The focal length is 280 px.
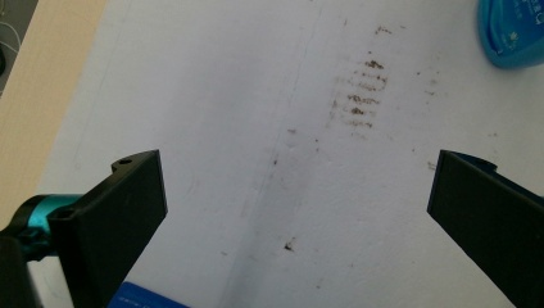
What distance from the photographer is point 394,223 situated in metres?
0.24

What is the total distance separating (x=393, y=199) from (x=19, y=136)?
0.37 metres

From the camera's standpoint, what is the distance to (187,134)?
0.26 meters

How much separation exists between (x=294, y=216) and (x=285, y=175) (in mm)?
37

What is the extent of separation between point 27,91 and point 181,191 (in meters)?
0.20

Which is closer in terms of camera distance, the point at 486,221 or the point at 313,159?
the point at 486,221

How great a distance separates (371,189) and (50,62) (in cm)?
34.7

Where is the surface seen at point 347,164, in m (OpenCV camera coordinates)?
(0.066, 0.010, 0.246)

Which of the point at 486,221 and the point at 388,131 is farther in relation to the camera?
the point at 388,131

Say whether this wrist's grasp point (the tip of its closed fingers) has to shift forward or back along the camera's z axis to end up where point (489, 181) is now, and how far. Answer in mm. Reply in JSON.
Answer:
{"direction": "back", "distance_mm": 39}

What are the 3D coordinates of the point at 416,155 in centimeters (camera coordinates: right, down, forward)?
(12.6, 0.2, 24.3)

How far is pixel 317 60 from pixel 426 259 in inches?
7.83

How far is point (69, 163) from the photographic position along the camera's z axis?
0.26 metres

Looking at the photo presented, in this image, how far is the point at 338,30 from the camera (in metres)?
0.25

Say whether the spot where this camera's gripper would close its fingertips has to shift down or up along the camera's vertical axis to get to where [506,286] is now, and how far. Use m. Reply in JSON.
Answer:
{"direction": "down", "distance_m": 0.026}

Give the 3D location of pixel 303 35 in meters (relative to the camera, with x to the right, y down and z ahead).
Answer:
(0.029, -0.109, 0.256)

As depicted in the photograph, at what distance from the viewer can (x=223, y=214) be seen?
25.0 cm

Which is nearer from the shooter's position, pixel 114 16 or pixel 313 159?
pixel 313 159

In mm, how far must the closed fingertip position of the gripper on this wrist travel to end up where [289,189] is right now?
137

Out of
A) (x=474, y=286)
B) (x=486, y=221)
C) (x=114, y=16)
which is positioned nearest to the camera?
(x=486, y=221)

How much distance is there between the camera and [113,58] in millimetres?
267

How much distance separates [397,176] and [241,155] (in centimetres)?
13.8

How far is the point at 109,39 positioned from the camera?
0.27 m

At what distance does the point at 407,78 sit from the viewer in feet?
0.81

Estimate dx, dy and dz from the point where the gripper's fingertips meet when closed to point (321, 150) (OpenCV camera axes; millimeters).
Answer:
(34, -10, 135)

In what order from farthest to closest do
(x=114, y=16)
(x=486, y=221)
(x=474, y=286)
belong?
(x=114, y=16), (x=474, y=286), (x=486, y=221)

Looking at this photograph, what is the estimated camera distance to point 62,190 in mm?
262
